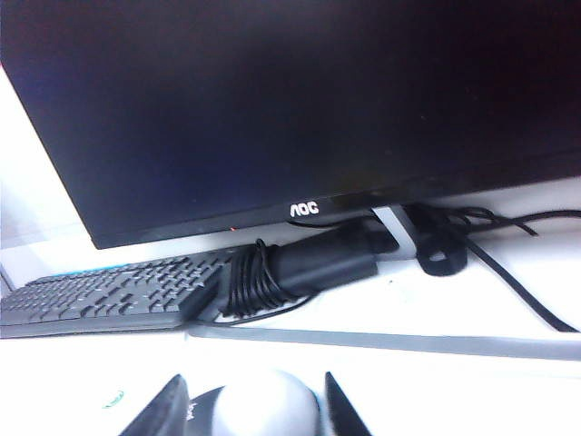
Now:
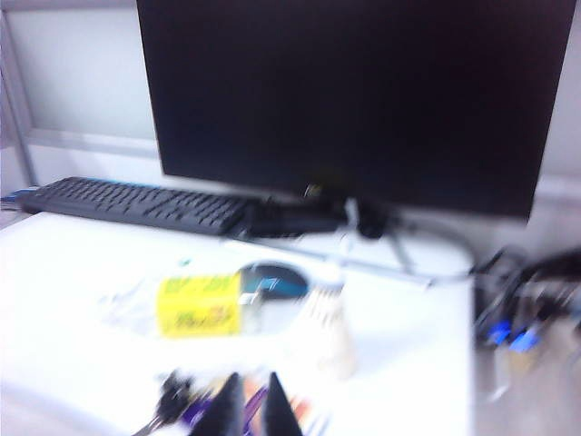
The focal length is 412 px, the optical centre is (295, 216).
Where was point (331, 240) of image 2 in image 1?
[372, 292]
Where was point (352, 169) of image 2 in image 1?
[361, 146]
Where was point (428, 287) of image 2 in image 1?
out of view
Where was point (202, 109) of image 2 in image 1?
[101, 129]
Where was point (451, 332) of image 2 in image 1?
out of view
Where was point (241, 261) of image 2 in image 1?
[207, 374]
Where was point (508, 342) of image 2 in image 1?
out of view
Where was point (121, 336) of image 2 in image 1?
out of view
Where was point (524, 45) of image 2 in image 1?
out of view
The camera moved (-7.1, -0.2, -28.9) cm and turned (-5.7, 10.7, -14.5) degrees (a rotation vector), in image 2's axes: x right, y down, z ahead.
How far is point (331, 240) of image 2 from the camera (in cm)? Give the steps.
Same point in image 1: (372, 292)
Lens distortion: small
Corrected for the turn = (372, 292) rotated by (5.7, -10.7, 14.5) degrees = (279, 257)
Disparity in x = 279 - 331 = -52 px
Pixels from centre = 279 - 295 = -16 px
Depth = (focal length · move right - pixels from centre · move ahead) / disparity = (412 · (-7.1) - (-16) · (-28.9)) / (-52) = (-2925.2 - 462.4) / (-52) = -3387.6 / (-52) = 65.1 cm
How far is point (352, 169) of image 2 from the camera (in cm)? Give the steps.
Same point in image 1: (361, 146)
Lens distortion: small
Corrected for the turn = (361, 146) rotated by (5.7, -10.7, 14.5) degrees = (305, 114)
Disparity in y = 114 - 169 = -55 px
Pixels from centre = 114 - 216 = -102 px
Depth = (focal length · move down - pixels from centre · move ahead) / disparity = (412 · (-0.2) - (-102) · (-28.9)) / (-55) = (-82.4 - 2947.8) / (-55) = -3030.2 / (-55) = 55.1 cm
